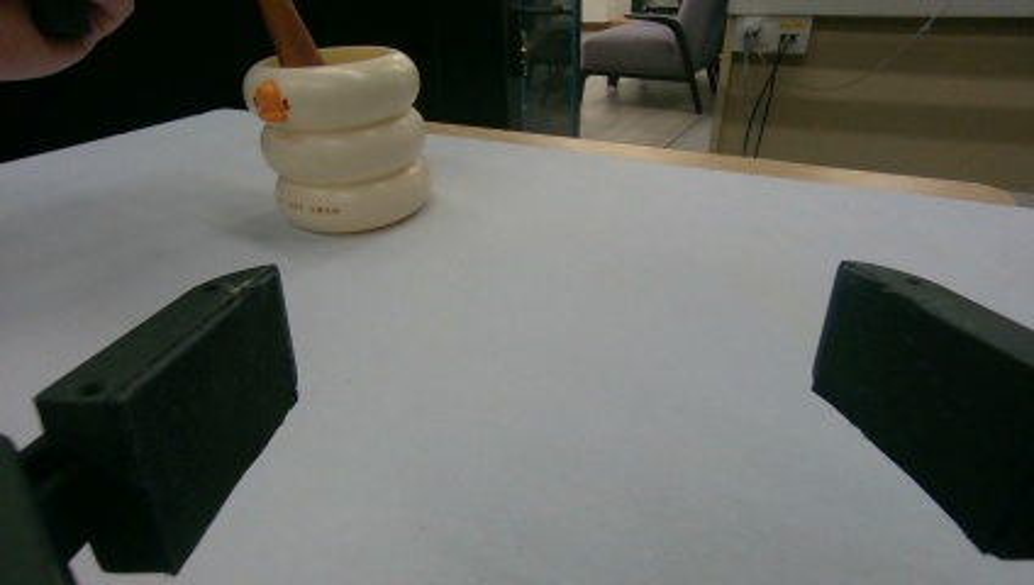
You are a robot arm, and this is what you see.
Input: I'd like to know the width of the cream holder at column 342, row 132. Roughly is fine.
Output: 95 millimeters
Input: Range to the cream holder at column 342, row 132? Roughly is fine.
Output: 304 millimeters
